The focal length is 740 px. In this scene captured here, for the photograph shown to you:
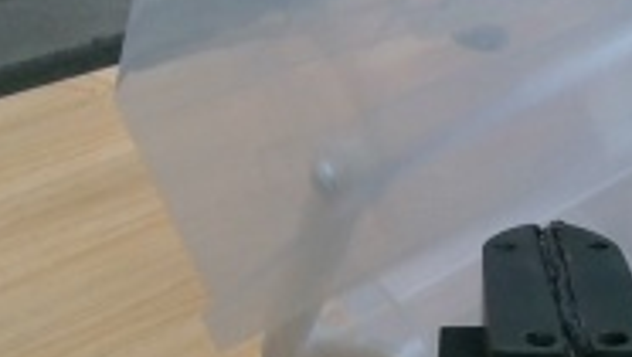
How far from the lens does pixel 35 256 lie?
40.1 cm

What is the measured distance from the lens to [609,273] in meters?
0.090

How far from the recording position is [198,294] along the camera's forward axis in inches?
15.14

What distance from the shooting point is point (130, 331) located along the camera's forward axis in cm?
36.9

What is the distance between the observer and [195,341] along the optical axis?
364 mm

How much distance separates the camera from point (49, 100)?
0.487 meters

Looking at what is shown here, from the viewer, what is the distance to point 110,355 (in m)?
0.360

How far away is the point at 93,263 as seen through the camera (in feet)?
1.305

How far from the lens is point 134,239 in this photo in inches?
16.15
